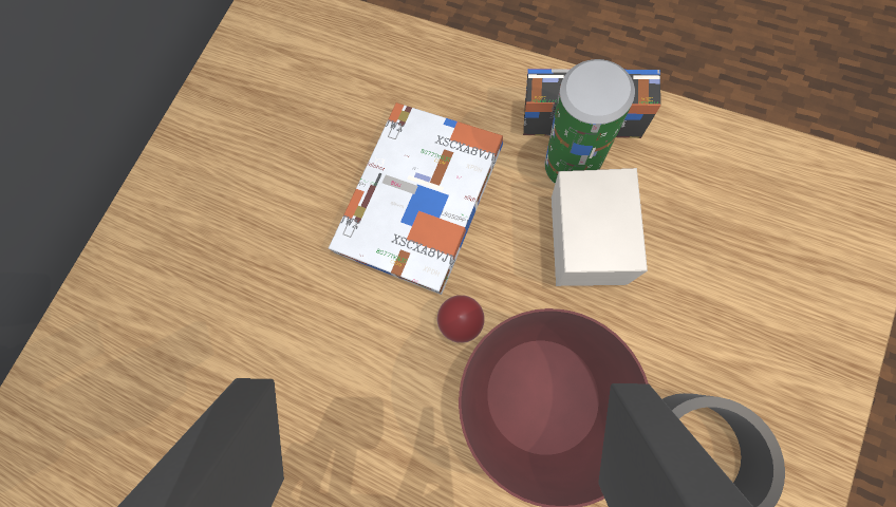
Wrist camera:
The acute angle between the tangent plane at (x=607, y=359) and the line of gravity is 12°.
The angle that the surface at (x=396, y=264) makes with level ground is 0°.
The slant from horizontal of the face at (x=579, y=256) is 0°.
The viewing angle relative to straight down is 15°.
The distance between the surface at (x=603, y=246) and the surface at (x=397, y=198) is 8 inches.
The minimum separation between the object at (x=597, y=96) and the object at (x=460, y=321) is 6 inches.
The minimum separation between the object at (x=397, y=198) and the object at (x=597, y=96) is 2 inches.
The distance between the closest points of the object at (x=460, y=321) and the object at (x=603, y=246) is 3 inches.
